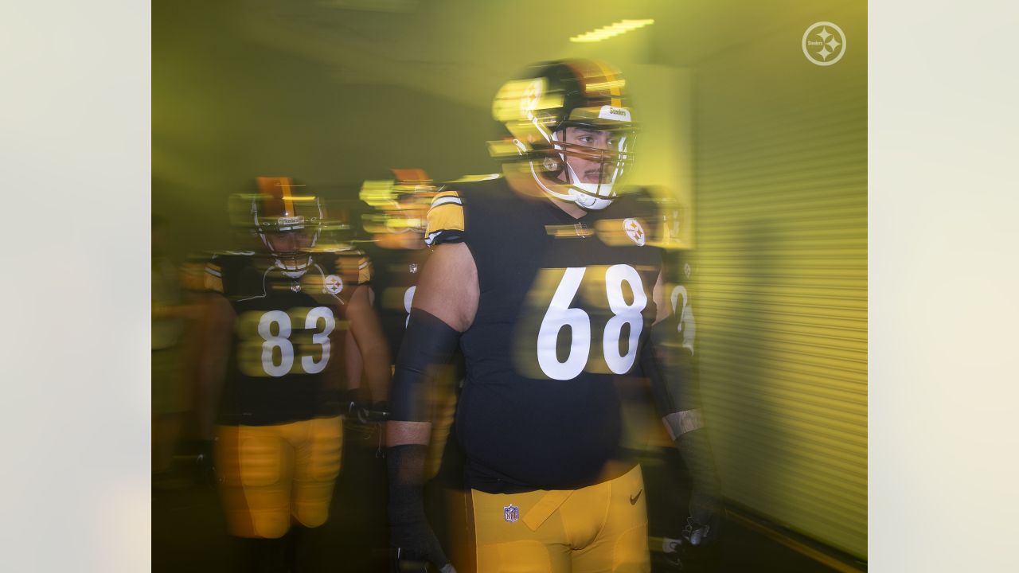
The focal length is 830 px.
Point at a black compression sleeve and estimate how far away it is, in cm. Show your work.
Position in the image: (419, 364)
Opposite edges: (401, 421), (434, 316)
Size in pixels = sqrt((434 - 401)^2 + (421 - 316)^2) = 110 px
True size: about 22.3 cm
Depth = focal length * true size / size in pixels = 830 * 22.3 / 110 = 168.3 cm
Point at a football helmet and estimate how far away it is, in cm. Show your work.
Position in the image: (561, 111)
Opposite edges: (534, 72), (611, 201)
Size in pixels = sqrt((611 - 534)^2 + (201 - 72)^2) = 150 px
True size: about 31.6 cm
Depth = focal length * true size / size in pixels = 830 * 31.6 / 150 = 174.9 cm
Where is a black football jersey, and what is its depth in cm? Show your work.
Position in the image: (545, 332)
Opposite edges: (545, 488), (548, 200)
Size in pixels = sqrt((548 - 545)^2 + (488 - 200)^2) = 288 px
True size: about 60.9 cm
Depth = focal length * true size / size in pixels = 830 * 60.9 / 288 = 175.5 cm
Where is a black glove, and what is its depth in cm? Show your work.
Position in the image: (411, 511)
Opposite edges: (400, 446), (422, 571)
Size in pixels = sqrt((422 - 400)^2 + (571 - 446)^2) = 127 px
True size: about 25.7 cm
Depth = focal length * true size / size in pixels = 830 * 25.7 / 127 = 168.0 cm
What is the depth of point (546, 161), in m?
1.748
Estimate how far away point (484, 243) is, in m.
1.721
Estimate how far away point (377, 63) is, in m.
1.627
